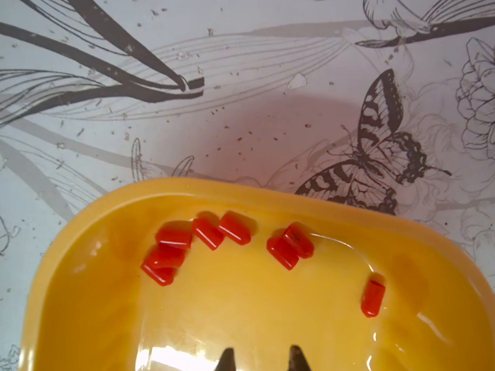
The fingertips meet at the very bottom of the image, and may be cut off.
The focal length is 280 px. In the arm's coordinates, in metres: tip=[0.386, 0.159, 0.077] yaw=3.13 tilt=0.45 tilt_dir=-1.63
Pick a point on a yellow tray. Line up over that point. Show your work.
Yellow tray: at (123, 340)
Spot straight below the gripper: (260, 299)
Gap right in the picture ≈ -0.071 m
Gap up in the picture ≈ -0.017 m
Picture right, in the arm's axes = (cos(yaw), sin(yaw)) = (cos(3.13), sin(3.13)) = (-1.000, 0.012)
Picture up, in the arm's axes = (-sin(yaw), cos(yaw)) = (-0.012, -1.000)
Move = gap right * picture right + gap up * picture up = -0.071 * (-1.000, 0.012) + (-0.017) * (-0.012, -1.000) = (0.071, 0.016) m
Target = tip + move = (0.386, 0.159) + (0.071, 0.016) = (0.457, 0.175) m
Distance to move = sqrt(0.071^2 + 0.016^2) = 0.073 m
Already lined up (within 0.02 m)? 0.073 >= 0.02, so no
